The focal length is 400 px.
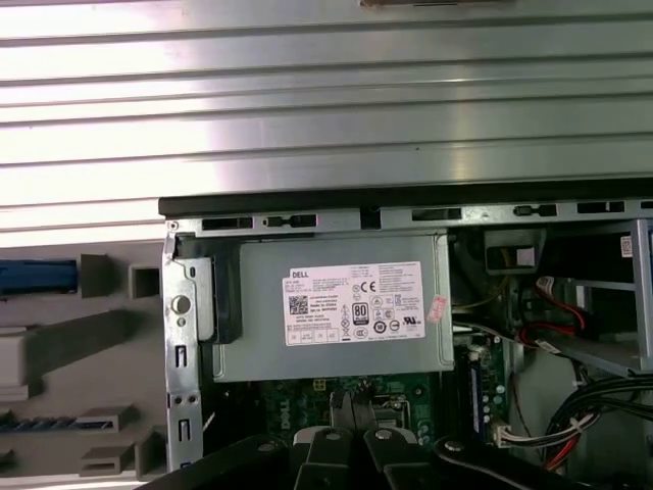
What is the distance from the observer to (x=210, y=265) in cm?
21.0

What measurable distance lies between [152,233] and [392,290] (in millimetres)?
255

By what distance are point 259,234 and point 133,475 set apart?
29.9cm

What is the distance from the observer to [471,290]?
1.226 feet

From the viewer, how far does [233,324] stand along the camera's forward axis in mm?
215

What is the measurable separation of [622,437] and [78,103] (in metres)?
0.599

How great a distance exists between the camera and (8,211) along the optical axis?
37.6 centimetres

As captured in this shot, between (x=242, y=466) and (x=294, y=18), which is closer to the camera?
(x=242, y=466)

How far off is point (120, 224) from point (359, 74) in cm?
26.8

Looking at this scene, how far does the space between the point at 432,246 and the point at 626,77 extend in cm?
33.3

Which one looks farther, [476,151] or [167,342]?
[476,151]

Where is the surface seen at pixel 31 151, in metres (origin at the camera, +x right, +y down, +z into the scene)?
(-0.279, -0.093, 0.377)

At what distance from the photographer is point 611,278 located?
0.820 ft

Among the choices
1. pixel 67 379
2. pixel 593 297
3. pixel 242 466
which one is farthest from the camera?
pixel 67 379

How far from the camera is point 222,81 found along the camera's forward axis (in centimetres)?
38.2

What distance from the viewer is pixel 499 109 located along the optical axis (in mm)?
388

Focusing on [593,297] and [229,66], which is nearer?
[593,297]

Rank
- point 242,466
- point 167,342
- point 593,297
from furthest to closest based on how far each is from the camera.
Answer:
point 593,297, point 167,342, point 242,466

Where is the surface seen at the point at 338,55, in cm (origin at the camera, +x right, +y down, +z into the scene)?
(1.1, -18.6, 38.5)

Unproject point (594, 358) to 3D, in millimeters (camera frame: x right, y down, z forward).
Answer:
(177, 72, 263)

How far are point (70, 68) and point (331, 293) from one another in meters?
0.351

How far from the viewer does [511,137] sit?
0.388 meters

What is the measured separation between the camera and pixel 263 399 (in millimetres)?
357
